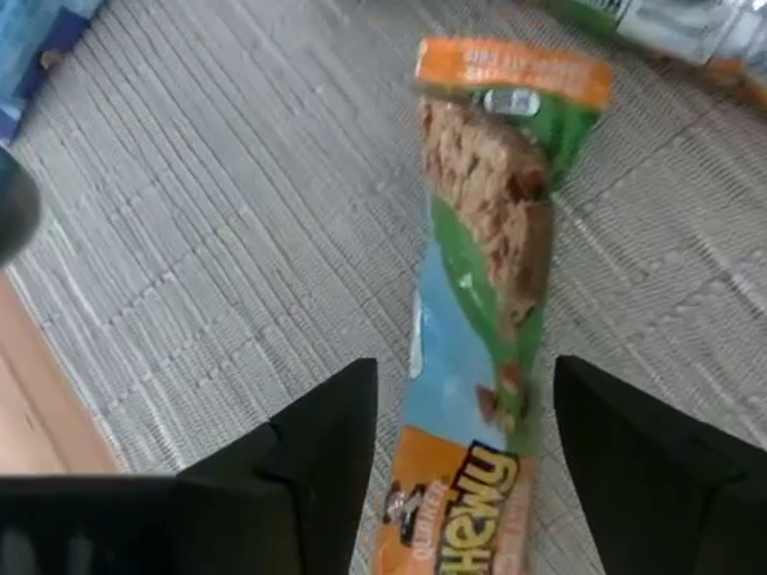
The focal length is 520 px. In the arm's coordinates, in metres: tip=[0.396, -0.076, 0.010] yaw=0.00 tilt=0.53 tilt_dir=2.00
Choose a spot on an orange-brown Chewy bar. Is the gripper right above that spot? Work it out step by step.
Orange-brown Chewy bar: pixel (481, 304)
Going straight down, the gripper lands at: (470, 382)
Error right in the picture ≈ 0.004 m
Error up in the picture ≈ 0.015 m
Picture right, in the arm's axes = (cos(yaw), sin(yaw)) = (cos(0.00), sin(0.00)) = (1.000, 0.000)
Picture up, in the arm's axes = (-sin(yaw), cos(yaw)) = (0.000, 1.000)
Move = error right × picture right + error up × picture up = 0.004 × (1.000, 0.000) + 0.015 × (0.000, 1.000) = (0.004, 0.015) m
Target = tip + move = (0.396, -0.076) + (0.004, 0.015) = (0.400, -0.061) m
Length of the move = √(0.004² + 0.015²) = 0.016 m
Lined up (within 0.02 m)? 0.016 < 0.02, so yes
